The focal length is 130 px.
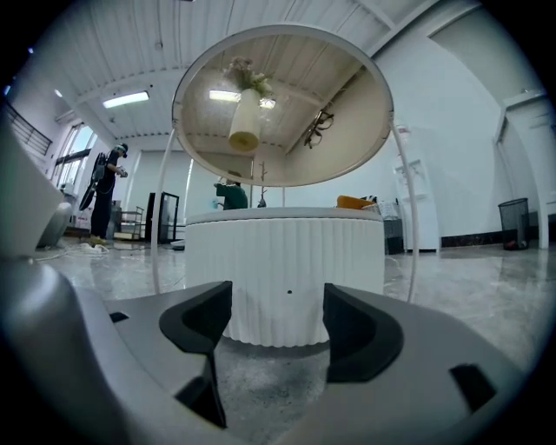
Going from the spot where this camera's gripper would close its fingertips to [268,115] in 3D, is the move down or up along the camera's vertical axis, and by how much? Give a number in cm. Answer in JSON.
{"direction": "up", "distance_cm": 32.0}

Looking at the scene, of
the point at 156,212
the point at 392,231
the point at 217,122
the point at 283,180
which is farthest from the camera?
the point at 392,231

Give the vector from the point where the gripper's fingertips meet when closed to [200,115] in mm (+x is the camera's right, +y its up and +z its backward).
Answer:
(-175, 300, -126)

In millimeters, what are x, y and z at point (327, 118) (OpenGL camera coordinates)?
(124, 256, -271)

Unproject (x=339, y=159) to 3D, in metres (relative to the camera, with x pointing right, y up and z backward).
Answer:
(0.220, 0.218, -0.422)

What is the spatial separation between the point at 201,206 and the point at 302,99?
11.422 feet

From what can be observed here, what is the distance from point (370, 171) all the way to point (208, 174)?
3.584 m

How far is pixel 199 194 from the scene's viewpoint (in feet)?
10.107

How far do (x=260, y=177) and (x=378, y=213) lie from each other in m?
0.898

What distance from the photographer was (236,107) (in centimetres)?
24.7

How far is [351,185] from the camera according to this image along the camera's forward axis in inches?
68.14

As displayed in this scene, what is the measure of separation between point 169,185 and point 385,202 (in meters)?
4.208

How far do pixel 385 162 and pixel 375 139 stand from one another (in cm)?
145.0

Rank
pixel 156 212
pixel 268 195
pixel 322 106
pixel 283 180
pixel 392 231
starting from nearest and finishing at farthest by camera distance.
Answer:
pixel 156 212
pixel 322 106
pixel 283 180
pixel 392 231
pixel 268 195

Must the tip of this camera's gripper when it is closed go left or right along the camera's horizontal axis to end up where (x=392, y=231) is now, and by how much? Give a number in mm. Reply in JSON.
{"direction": "right", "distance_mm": 893}

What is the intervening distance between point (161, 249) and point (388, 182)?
289.0 centimetres

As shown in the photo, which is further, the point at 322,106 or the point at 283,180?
the point at 283,180

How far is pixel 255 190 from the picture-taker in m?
3.409

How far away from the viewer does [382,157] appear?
1.256m

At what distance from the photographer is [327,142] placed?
1.168ft

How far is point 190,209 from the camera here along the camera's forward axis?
2978 millimetres

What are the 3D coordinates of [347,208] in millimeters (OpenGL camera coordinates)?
(655, 112, -1141)

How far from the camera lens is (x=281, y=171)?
0.541 metres

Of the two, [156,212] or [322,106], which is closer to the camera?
[156,212]

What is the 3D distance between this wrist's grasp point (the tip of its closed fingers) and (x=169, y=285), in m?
0.476

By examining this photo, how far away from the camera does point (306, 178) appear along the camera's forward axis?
58.4 centimetres

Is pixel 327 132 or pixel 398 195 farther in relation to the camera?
pixel 398 195
